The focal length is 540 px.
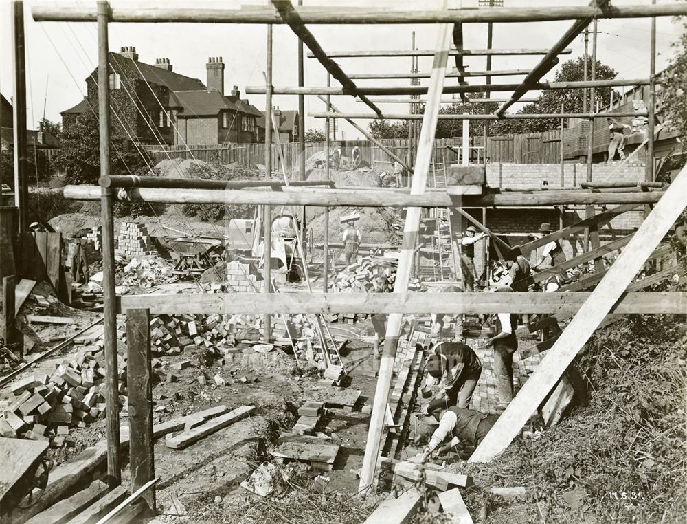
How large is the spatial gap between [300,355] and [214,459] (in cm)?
475

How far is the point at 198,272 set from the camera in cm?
1944

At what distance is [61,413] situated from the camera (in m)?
6.92

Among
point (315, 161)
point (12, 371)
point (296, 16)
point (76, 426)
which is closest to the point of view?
point (296, 16)

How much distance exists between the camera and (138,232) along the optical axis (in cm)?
2352

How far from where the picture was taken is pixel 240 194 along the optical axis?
3.98m

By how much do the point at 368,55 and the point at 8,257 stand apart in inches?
339

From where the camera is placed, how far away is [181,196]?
4.12 m

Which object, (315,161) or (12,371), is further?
(315,161)

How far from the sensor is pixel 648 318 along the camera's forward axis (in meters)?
5.40

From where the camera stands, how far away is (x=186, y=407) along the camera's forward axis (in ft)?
25.4

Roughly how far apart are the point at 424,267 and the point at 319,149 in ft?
66.7

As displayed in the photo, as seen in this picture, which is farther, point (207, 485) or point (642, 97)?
point (642, 97)

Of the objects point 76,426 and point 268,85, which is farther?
point 268,85

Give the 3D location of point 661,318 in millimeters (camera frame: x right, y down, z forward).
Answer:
(3035, 541, 5203)

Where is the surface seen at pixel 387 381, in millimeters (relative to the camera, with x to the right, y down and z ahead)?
(352, 961, 4391)

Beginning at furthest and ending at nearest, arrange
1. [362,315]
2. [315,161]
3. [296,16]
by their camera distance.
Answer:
1. [315,161]
2. [362,315]
3. [296,16]

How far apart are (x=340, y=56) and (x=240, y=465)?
14.9 feet

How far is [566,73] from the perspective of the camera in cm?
5169

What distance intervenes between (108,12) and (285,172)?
5518 millimetres

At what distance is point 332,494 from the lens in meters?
4.78

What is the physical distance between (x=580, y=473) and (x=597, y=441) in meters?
0.41

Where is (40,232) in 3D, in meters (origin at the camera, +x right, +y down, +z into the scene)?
(-6.90, -0.67, 12.42)
